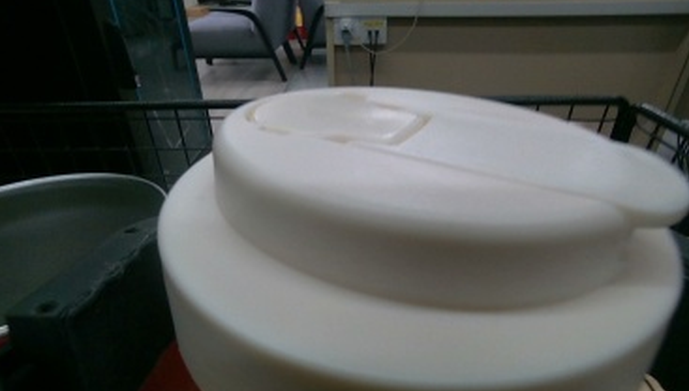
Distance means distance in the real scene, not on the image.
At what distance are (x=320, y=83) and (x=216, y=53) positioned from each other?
0.753m

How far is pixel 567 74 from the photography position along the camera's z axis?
4.570 feet

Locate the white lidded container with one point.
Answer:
(425, 258)

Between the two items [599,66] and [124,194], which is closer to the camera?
[124,194]

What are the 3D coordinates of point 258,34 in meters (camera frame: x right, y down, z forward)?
(-0.604, -1.124, 2.878)

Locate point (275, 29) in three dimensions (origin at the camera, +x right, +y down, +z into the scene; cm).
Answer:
(-51.5, -123.5, 305.4)

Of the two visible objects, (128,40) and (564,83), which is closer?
(128,40)

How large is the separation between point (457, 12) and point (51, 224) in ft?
4.455

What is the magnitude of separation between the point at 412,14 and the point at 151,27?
85.7 cm

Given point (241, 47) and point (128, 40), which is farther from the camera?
point (241, 47)

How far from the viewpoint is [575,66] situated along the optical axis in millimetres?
1378

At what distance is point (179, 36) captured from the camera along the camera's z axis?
157.6 cm

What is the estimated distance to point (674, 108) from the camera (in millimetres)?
1431

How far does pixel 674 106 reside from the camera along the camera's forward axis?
142.8 centimetres

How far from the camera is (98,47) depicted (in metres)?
1.093

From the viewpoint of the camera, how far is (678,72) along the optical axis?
4.531 ft

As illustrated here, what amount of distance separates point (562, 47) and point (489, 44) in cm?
24.9

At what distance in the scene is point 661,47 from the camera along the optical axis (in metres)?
1.346
